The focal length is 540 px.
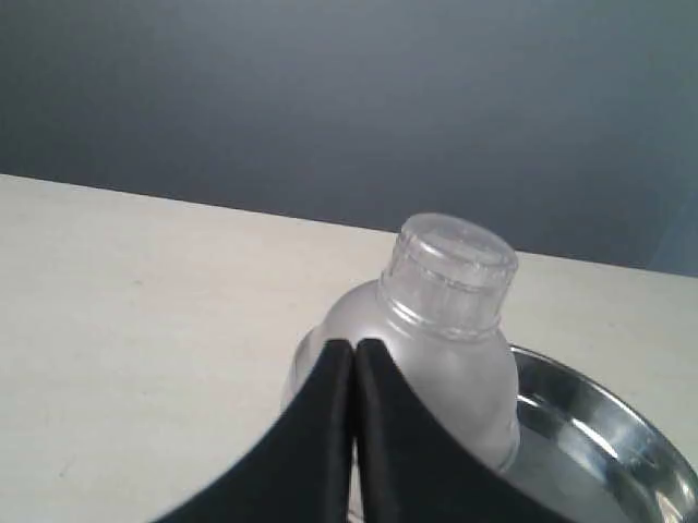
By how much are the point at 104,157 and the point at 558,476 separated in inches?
33.29

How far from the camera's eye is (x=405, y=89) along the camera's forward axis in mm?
961

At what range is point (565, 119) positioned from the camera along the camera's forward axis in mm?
1039

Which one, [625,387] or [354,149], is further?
[354,149]

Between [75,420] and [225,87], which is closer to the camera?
[75,420]

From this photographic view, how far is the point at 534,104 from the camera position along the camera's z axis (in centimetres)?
101.3

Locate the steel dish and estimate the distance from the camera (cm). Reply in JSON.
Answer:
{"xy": [612, 437], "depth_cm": 44.4}

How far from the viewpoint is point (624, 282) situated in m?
0.822

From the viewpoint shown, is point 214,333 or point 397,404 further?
point 214,333

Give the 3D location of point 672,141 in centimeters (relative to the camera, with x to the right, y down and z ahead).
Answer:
(65.9, -19.5, 109.9)

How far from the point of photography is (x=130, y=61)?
867 mm

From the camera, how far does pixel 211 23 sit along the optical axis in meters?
0.857

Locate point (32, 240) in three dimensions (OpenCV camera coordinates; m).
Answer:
(-0.296, 0.003, 0.510)

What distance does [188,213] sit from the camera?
64.6cm

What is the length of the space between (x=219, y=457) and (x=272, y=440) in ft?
0.975

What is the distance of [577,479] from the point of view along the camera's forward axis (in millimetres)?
412

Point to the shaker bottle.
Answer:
(442,327)

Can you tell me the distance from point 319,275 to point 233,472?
524mm

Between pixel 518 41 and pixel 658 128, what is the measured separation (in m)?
0.366
